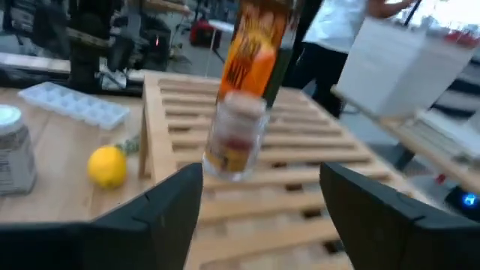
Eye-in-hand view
To fit around the yellow lemon at pixel (107, 161), the fingers should spread 50 millimetres.
Between the yellow lemon at pixel (107, 161) and the white-capped jar at pixel (17, 160), the object deeper in the scene is the yellow lemon.
